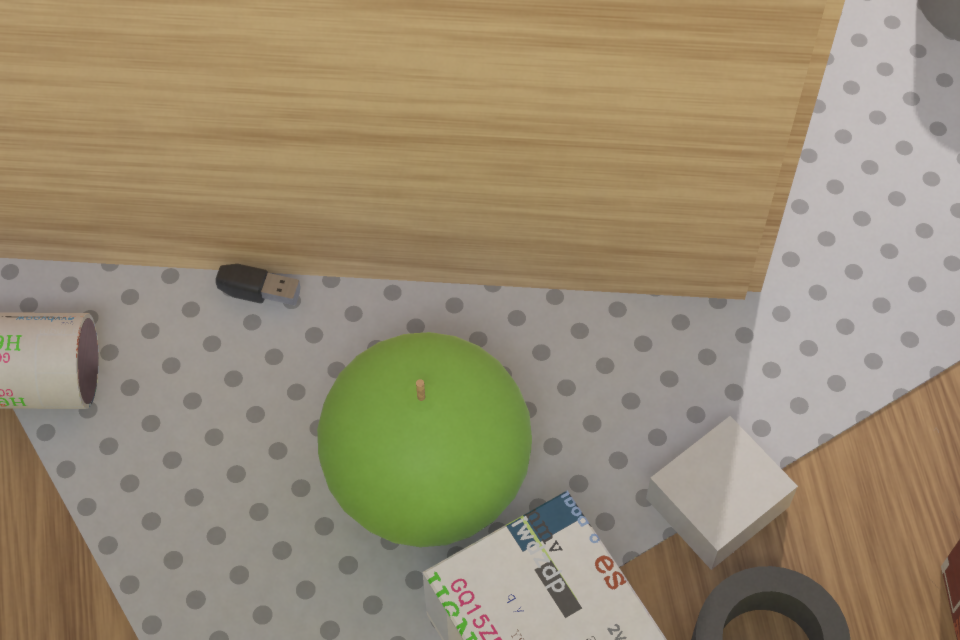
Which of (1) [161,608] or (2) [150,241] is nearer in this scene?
(1) [161,608]

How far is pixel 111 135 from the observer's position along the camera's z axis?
55.6 centimetres

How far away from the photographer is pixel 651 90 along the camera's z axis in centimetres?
51.4

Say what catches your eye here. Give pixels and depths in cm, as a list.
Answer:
- block [720, 492]: 57.0 cm

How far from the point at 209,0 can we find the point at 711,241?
0.20m

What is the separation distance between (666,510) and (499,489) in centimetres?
6.7

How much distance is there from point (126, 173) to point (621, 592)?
8.38 inches

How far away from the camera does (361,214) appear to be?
0.59m

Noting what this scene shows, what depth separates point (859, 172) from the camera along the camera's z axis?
0.65 metres

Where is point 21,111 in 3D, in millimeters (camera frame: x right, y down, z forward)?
(-144, -66, 547)

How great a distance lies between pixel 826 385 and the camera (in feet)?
2.00

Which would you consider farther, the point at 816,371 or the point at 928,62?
the point at 928,62

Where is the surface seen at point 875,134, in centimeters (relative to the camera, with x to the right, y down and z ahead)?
(15.0, -7.0, 65.7)

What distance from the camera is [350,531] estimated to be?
1.918 ft

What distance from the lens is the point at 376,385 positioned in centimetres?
54.1

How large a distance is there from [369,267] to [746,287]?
13.4 cm

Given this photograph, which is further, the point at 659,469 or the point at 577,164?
the point at 659,469

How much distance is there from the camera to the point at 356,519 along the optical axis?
0.56 meters
